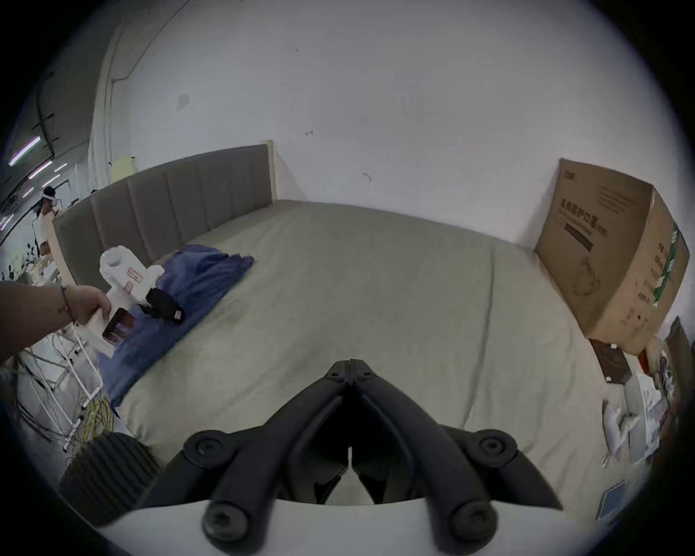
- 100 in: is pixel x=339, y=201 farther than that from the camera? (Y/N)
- N
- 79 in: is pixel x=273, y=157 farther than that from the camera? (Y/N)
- N
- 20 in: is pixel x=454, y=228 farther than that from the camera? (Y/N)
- Y
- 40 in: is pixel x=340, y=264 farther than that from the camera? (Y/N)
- N
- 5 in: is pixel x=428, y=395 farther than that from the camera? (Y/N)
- Y
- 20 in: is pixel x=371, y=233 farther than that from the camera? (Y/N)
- Y
